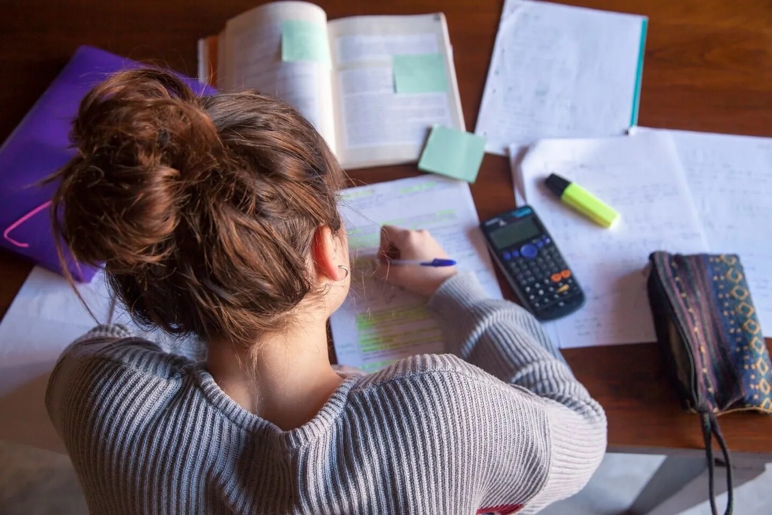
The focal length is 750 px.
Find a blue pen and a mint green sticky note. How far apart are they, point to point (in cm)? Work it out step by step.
Blue pen: at (424, 263), depth ≈ 94.9 cm
Mint green sticky note: at (453, 154), depth ≈ 102.7 cm
Difference across the image ≈ 15.6 cm
Depth difference = 102.7 - 94.9 = 7.8 cm
Distance = √(difference across the image² + depth difference²) = √(15.6² + 7.8²) = 17.4 cm
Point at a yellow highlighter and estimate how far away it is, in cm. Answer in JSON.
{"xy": [582, 200], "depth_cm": 98.2}
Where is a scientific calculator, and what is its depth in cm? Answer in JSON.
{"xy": [533, 263], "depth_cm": 94.8}
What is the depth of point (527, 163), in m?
1.022
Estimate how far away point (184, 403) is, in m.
0.713
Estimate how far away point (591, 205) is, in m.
0.979
